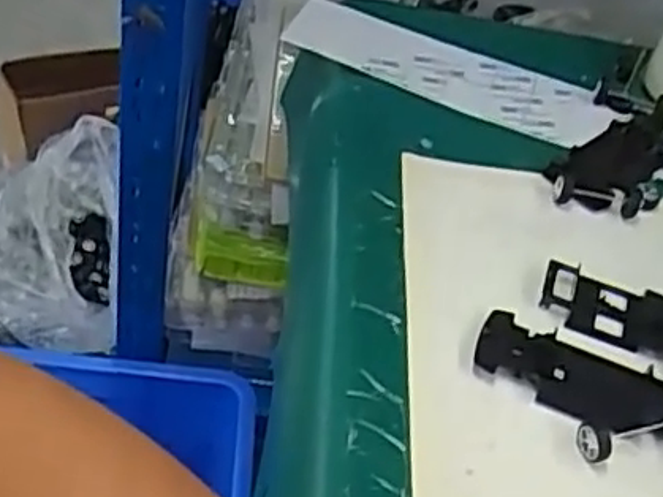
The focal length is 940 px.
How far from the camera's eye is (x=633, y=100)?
69.3 centimetres

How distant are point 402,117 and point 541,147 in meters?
0.098

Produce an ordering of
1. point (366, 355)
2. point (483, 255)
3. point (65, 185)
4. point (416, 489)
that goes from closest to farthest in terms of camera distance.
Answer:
point (416, 489)
point (366, 355)
point (483, 255)
point (65, 185)

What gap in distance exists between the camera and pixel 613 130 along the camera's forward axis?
0.665 meters

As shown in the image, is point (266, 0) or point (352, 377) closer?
point (352, 377)

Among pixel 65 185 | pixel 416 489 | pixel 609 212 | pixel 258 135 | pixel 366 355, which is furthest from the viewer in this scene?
pixel 65 185

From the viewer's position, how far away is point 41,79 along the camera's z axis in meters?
1.455

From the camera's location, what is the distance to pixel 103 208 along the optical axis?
1.306 m

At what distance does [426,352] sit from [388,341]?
20 millimetres

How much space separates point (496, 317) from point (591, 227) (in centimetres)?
11.9

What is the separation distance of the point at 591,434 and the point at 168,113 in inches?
19.60

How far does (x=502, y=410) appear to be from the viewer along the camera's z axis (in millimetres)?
463

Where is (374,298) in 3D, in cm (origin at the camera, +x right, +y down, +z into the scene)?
(2.3, 2.7, 49.8)

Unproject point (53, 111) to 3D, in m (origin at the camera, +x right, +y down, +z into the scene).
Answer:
(-0.409, -0.200, 1.407)

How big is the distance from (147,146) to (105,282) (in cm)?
42.7

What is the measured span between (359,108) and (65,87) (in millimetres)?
928

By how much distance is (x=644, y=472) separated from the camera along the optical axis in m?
0.450

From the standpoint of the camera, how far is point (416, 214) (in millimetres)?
561

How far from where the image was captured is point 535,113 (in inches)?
26.48

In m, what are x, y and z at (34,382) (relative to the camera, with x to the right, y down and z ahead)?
(-0.103, 0.046, 0.326)

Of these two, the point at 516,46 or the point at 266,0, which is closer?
the point at 516,46

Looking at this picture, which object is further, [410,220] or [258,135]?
[258,135]

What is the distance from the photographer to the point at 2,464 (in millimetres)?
305
